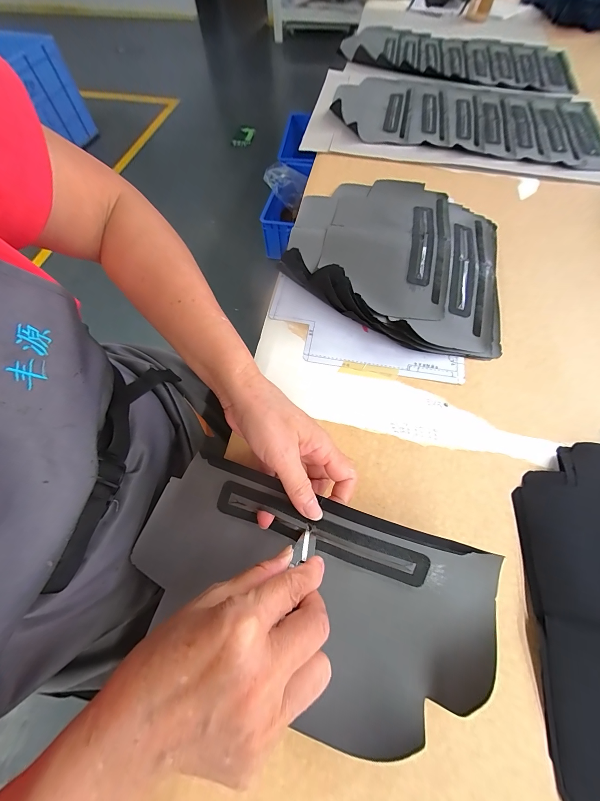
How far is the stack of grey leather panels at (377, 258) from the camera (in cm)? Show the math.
Edges: (280, 258), (500, 336)
True size: about 33.6 cm
Size in pixels = sqrt((500 - 280)^2 + (336 - 258)^2) = 233 px
Focal length: about 290 px
Distance = focal length * true size / size in pixels = 290 * 33.6 / 233 = 41.8 cm
